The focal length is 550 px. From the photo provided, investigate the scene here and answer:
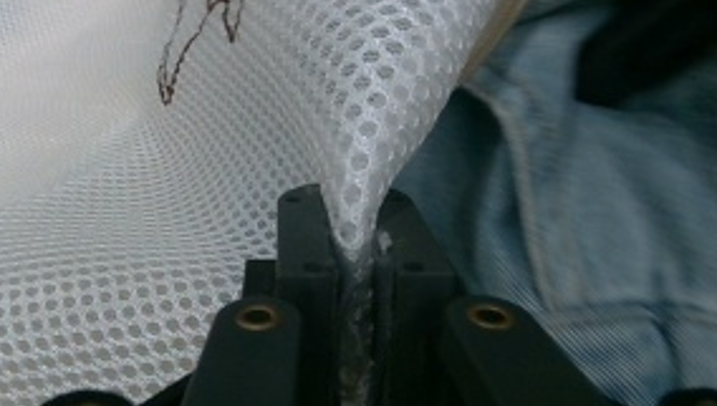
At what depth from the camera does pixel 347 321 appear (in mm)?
92

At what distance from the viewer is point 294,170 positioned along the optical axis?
0.13 meters

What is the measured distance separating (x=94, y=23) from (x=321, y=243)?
307 millimetres

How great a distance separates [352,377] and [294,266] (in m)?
0.03

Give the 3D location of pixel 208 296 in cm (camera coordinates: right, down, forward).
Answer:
(-3.3, 2.0, 11.6)

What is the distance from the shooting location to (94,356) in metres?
0.11

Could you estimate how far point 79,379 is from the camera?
0.10 m

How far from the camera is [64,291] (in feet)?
0.37

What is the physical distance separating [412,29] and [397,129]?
20mm

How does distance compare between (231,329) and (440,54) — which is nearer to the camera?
(231,329)

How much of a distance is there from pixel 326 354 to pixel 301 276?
0.01 metres

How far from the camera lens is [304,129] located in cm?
11.6

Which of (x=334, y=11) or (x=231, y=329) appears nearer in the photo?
(x=231, y=329)

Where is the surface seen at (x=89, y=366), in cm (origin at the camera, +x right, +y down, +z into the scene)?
(-5.5, 3.3, 10.6)

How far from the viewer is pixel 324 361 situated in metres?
0.08

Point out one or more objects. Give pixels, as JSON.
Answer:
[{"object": "white mesh bag", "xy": [140, 142]}]

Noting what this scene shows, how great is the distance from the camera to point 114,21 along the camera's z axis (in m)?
0.32
